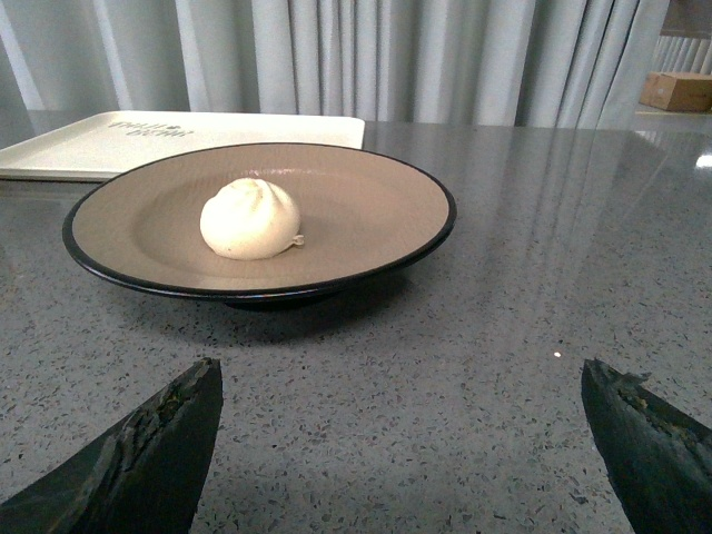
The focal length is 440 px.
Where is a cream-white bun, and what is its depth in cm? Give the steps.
Pixel: (250, 218)
Opposite edges: (199, 223), (300, 215)
Apparent size = sqrt((300 - 199)^2 + (223 - 215)^2) = 101 px
Actual size: about 5.7 cm
Depth = focal length * actual size / apparent size = 440 * 5.7 / 101 = 24.8 cm
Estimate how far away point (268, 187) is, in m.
0.25
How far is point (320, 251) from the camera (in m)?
0.26
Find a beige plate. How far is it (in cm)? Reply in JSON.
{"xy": [367, 205], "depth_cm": 30.9}
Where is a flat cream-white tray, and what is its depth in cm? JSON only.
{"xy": [67, 146], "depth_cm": 53.8}
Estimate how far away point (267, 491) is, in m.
0.15
